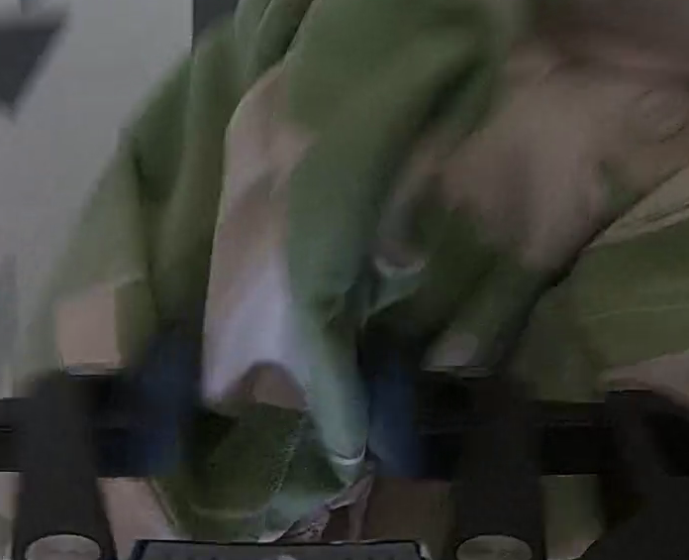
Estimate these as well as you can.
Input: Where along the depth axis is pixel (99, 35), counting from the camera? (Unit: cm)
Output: 33.6 cm
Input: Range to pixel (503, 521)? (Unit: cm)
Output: 7.1 cm
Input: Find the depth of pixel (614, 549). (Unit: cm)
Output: 6.6 cm
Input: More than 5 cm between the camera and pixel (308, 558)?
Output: yes
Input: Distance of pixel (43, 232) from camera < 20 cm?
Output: no
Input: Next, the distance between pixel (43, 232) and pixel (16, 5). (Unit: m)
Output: 0.158 m
